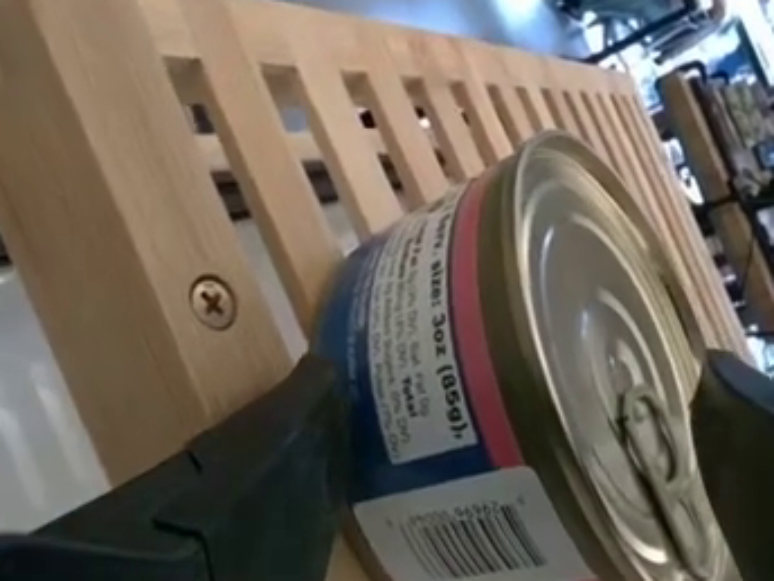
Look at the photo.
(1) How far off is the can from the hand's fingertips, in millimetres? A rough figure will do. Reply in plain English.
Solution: It's 17mm.
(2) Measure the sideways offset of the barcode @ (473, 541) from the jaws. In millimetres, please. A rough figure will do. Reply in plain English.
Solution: Close to 7mm to the left.
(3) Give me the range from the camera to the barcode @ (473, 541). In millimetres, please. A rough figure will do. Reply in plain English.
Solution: I'd estimate 101mm.
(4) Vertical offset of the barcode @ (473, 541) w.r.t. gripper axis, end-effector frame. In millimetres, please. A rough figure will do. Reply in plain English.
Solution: A correction of 15mm down.
